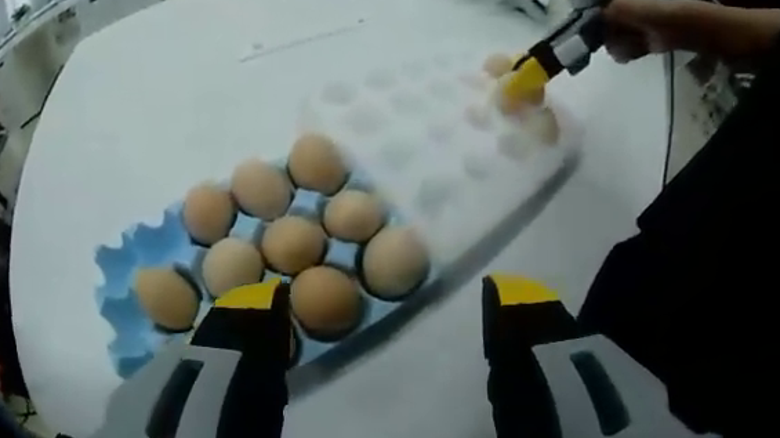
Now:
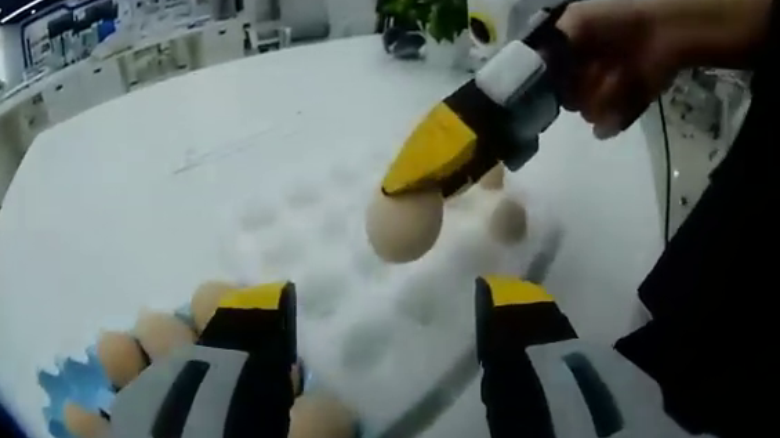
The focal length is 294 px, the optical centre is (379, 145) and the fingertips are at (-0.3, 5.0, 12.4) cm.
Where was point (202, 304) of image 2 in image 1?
[303, 155]
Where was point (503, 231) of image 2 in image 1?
[539, 135]
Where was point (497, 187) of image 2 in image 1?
[539, 101]
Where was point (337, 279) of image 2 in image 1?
[411, 146]
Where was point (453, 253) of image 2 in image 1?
[502, 142]
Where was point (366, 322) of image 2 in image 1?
[433, 181]
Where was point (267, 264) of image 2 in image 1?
[350, 131]
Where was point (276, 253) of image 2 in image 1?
[358, 123]
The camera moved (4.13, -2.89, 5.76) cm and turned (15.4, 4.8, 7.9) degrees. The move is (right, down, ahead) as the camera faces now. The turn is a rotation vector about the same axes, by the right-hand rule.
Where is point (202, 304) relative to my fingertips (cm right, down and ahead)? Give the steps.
Same point in image 1: (303, 155)
Lens distortion: too large to triangulate
Estimated depth ≈ 13.8 cm
Right of the camera ≈ -11.0 cm
Down from the camera ≈ 9.9 cm
Offset = (right, down, depth) - fingertips = (-11.0, 9.9, 13.8) - (-0.3, 5.0, 12.4) = (-10.7, 4.9, 1.4) cm
Would the fingertips close on that exact spot? no
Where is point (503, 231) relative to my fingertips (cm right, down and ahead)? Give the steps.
Same point in image 1: (539, 135)
Lens distortion: too large to triangulate
Estimated depth ≈ 23.1 cm
Right of the camera ≈ 10.7 cm
Down from the camera ≈ 7.5 cm
Offset = (right, down, depth) - fingertips = (10.7, 7.5, 23.1) - (-0.3, 5.0, 12.4) = (11.0, 2.5, 10.7) cm
Would the fingertips close on that exact spot? no
